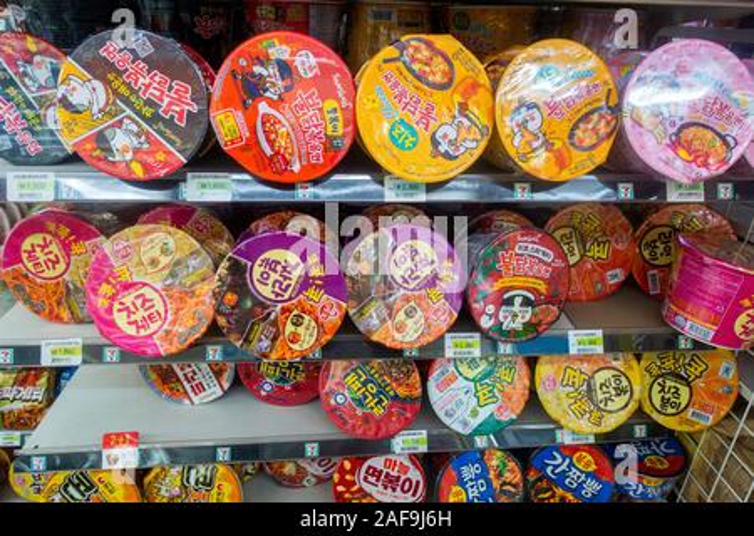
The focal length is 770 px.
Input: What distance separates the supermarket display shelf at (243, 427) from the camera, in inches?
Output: 37.0 inches
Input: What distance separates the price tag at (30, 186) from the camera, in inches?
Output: 30.5 inches
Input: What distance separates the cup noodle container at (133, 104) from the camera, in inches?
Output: 30.0 inches
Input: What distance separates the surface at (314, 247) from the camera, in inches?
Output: 33.0 inches
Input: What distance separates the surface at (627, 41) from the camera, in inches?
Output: 37.5 inches
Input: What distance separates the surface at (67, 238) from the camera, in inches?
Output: 34.9 inches
